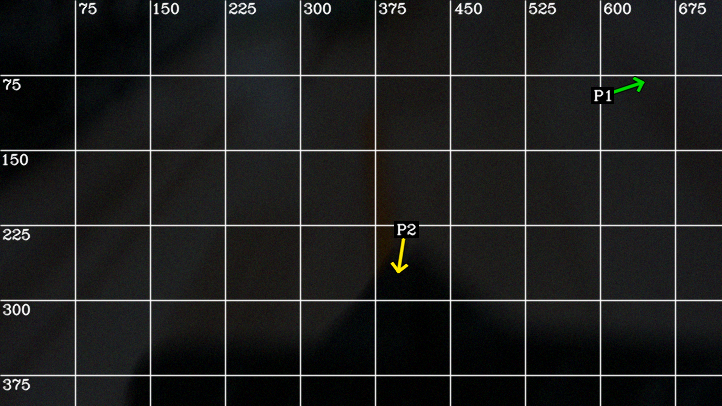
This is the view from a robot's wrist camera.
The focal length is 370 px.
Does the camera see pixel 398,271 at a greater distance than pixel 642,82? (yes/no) no
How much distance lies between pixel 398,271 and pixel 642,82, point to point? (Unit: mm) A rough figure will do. The distance is about 163 mm.
